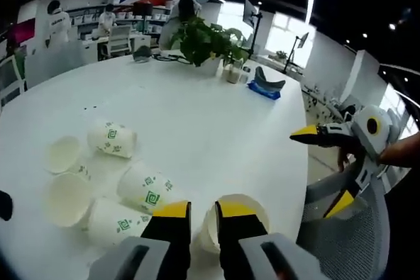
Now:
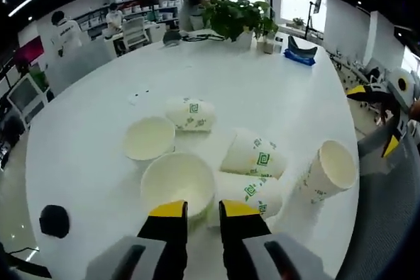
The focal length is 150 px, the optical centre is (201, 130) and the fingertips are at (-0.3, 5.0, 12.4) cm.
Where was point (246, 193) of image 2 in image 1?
[119, 226]
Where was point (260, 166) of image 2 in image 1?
[148, 204]
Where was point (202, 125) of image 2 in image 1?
[119, 151]
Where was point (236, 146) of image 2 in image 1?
[126, 179]
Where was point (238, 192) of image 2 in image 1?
[112, 223]
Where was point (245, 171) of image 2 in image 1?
[136, 205]
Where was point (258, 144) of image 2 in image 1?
[149, 182]
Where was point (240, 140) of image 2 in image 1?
[131, 174]
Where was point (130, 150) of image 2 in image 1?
[47, 162]
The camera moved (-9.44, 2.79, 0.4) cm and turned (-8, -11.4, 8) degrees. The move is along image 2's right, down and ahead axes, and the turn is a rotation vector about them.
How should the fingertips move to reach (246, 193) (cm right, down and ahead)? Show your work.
Same point in image 1: (119, 226)
Lens distortion: too large to triangulate
Depth ≈ 14.1 cm
Right of the camera ≈ 4.7 cm
Down from the camera ≈ 6.5 cm
From the fingertips = (right, down, depth) - fingertips = (4.7, 6.5, 14.1) - (-0.3, 5.0, 12.4) = (5.0, 1.5, 1.7) cm
Would the fingertips close on that exact spot? no
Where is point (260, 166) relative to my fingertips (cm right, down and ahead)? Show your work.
Same point in image 1: (148, 204)
Lens distortion: too large to triangulate
Depth ≈ 17.8 cm
Right of the camera ≈ 7.6 cm
Down from the camera ≈ 4.6 cm
From the fingertips = (right, down, depth) - fingertips = (7.6, 4.6, 17.8) - (-0.3, 5.0, 12.4) = (7.9, -0.4, 5.4) cm
Would the fingertips close on that exact spot? no
